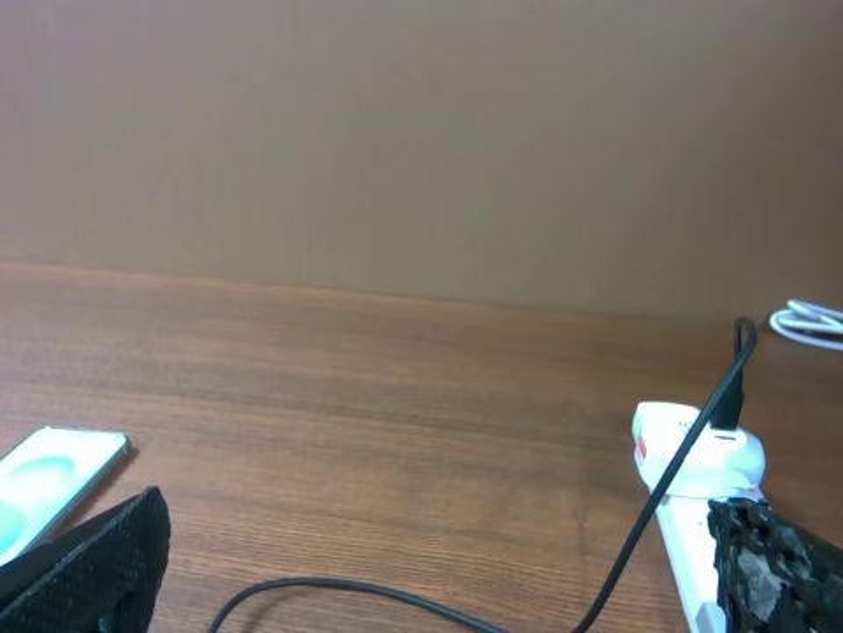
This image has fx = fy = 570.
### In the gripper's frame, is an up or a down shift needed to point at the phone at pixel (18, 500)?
down

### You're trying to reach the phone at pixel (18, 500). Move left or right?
left

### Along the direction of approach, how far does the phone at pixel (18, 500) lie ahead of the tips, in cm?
18.3cm

